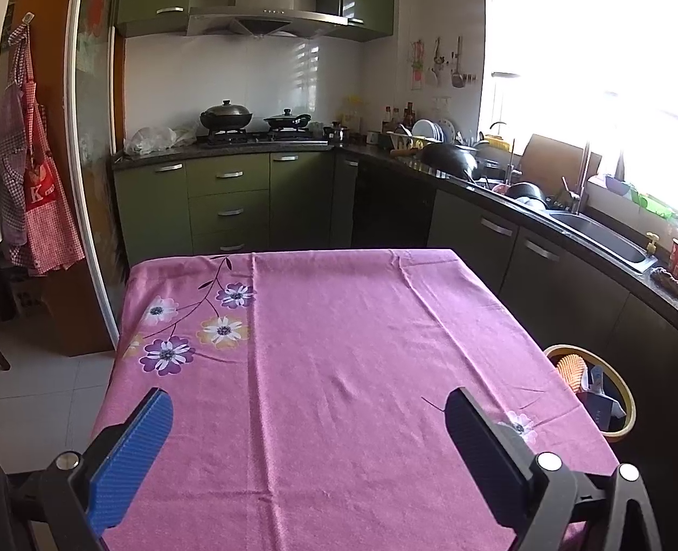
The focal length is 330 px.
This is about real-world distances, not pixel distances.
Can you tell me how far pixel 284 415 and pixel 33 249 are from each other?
124.0 centimetres

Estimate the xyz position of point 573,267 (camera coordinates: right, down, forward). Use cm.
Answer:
(65.2, -3.6, 75.3)

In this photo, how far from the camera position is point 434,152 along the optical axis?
1317 millimetres

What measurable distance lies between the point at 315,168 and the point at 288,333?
5.425 ft

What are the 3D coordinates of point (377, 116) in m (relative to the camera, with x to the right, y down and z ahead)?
(0.297, -1.151, 2.206)

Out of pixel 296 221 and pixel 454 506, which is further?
pixel 296 221

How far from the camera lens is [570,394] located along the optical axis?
0.358 metres

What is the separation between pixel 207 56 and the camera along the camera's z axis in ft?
5.702

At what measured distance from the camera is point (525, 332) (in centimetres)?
48.1

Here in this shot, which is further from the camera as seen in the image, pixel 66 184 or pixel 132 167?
pixel 132 167

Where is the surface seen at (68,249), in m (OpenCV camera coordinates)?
(-1.032, -0.122, 0.961)

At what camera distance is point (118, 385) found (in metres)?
0.309

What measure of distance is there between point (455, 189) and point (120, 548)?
4.173ft

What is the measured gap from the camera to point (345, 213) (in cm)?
193.5

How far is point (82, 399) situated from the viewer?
0.997m

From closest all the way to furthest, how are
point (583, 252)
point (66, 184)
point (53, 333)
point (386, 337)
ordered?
point (386, 337) → point (583, 252) → point (66, 184) → point (53, 333)

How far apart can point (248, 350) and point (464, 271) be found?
0.440 meters

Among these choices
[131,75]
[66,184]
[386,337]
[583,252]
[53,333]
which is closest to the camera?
[386,337]

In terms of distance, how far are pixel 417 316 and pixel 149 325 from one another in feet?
1.311

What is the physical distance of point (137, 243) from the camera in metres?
1.630

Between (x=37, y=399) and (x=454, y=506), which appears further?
(x=37, y=399)

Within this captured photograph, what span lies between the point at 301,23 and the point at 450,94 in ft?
3.303

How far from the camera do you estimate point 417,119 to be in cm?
194.3
